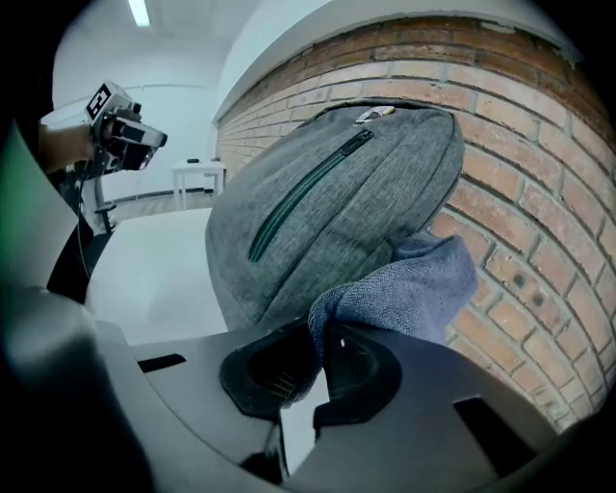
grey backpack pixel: [327, 202]
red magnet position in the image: not in frame
